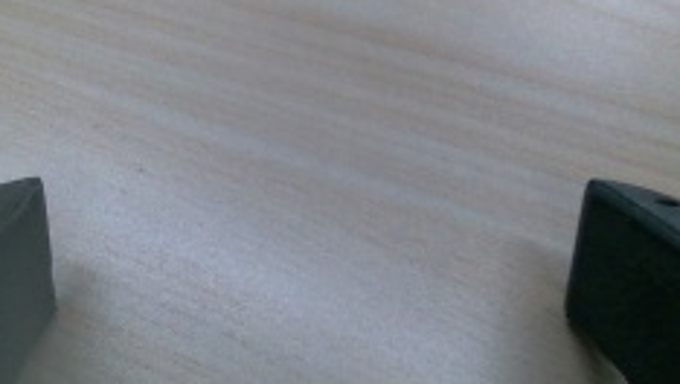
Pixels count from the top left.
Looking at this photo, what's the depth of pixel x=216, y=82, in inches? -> about 4.8 in
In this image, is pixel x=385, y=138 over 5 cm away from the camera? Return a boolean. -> true
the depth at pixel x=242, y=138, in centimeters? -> about 11.6 cm
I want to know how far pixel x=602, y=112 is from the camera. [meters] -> about 0.128 m
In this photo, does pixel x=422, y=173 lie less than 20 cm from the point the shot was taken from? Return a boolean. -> true
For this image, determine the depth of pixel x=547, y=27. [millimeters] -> about 137 mm
